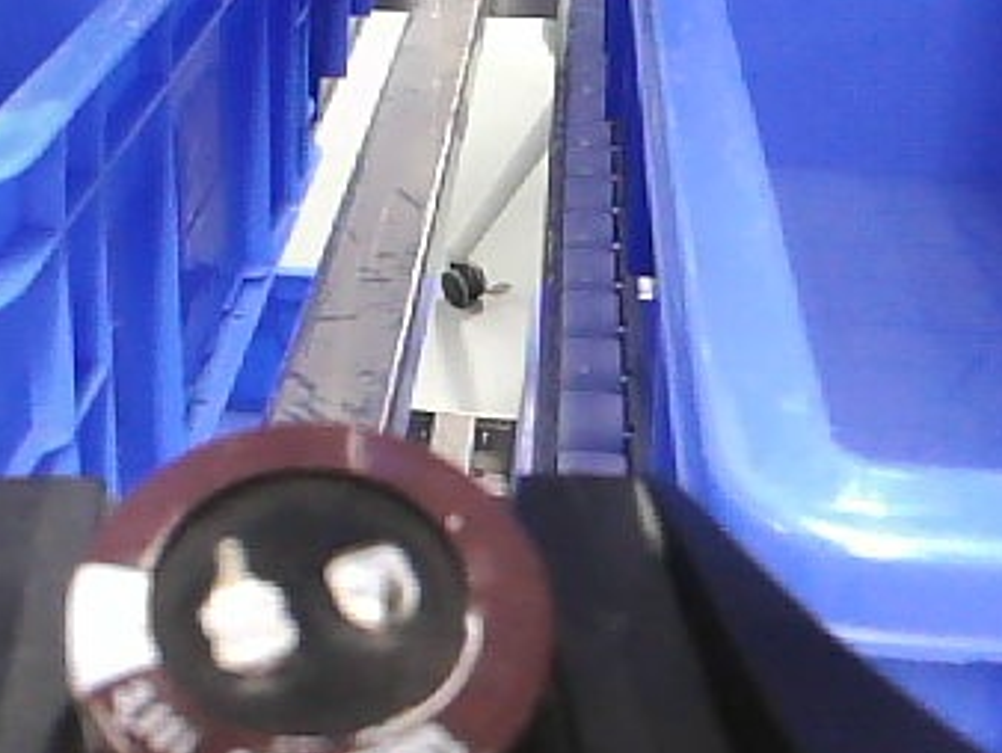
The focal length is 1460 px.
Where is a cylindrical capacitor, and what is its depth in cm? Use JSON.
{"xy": [312, 618], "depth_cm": 8.8}
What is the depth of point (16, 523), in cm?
10.4
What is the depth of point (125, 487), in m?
0.38
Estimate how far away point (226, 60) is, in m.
0.45
